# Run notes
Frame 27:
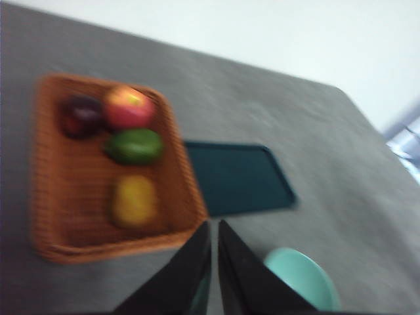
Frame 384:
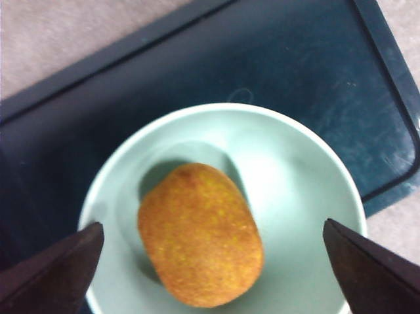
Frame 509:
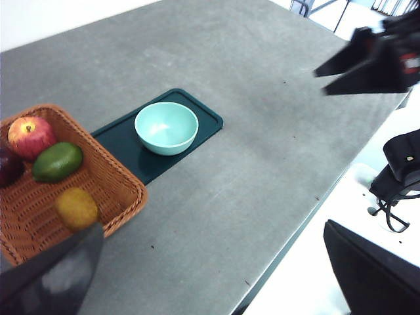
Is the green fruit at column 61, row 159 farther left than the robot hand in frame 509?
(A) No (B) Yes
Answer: B
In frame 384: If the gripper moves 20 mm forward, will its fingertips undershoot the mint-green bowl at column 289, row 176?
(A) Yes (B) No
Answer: A
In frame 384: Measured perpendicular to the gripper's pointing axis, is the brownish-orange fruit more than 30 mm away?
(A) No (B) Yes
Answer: A
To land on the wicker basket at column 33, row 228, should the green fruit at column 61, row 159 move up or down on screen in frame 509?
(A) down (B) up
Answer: A
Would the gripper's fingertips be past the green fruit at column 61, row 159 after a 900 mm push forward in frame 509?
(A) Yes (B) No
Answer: A
